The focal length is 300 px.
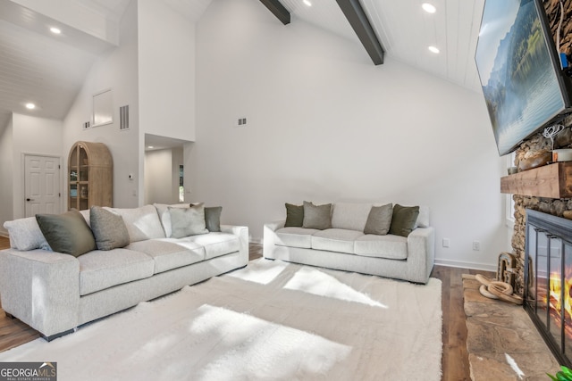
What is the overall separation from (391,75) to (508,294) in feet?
10.8

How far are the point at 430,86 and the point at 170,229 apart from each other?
3.94 metres

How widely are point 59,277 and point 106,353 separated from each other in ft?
2.16

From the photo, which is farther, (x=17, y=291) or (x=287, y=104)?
(x=287, y=104)

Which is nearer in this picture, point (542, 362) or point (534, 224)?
point (542, 362)

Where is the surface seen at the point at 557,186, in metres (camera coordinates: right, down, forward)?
(1.14, -0.02, 1.25)

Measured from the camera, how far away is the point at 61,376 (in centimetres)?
170

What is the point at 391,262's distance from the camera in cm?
343

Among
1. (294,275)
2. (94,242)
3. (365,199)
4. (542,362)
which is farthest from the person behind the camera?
(365,199)

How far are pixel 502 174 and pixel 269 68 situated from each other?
4061mm

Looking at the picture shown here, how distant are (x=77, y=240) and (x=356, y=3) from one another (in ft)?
11.3

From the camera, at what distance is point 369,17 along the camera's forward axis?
3.36 m

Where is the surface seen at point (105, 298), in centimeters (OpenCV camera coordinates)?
(-146, 88, 240)

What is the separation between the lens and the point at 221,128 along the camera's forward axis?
609cm

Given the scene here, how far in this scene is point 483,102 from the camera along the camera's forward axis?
380cm

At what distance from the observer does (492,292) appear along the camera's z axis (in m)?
2.23

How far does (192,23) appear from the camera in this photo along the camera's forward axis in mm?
6363

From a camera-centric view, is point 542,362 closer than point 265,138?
Yes

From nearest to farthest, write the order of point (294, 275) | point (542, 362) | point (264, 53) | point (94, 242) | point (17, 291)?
point (542, 362)
point (17, 291)
point (94, 242)
point (294, 275)
point (264, 53)

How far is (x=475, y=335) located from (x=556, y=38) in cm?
161

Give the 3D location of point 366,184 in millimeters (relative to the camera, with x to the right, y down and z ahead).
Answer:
(1253, -97, 4586)

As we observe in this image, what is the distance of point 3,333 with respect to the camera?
7.27 feet

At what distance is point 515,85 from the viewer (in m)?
1.64
